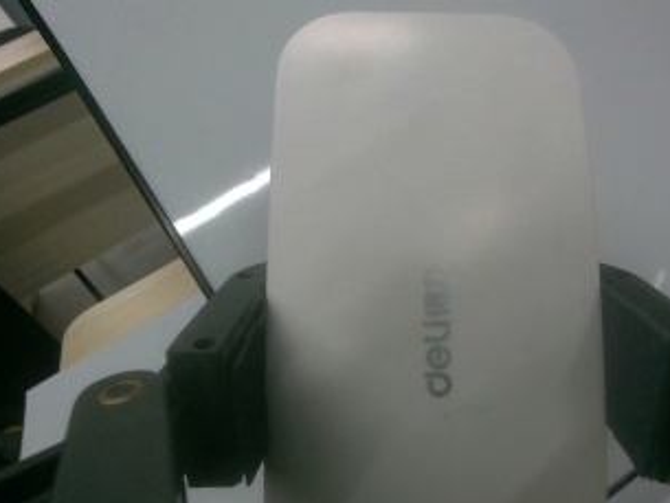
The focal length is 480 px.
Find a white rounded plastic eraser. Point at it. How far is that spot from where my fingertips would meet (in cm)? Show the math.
Where the fingertips would meet: pixel (423, 295), depth ≈ 11.4 cm
White rounded plastic eraser: pixel (436, 367), depth ≈ 8.4 cm
Ahead = object depth − fingertip depth = 8.4 − 11.4 = -3.0 cm
Right of the fingertips ≈ 0.0 cm
Down from the fingertips ≈ 1.1 cm
Straight-line distance = √(ahead² + right² + down²) = √((-3.0)² + 0.0² + 1.1²) = 3.2 cm
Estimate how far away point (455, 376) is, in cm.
8.4
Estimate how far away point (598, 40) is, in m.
0.177
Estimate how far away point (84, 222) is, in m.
1.228
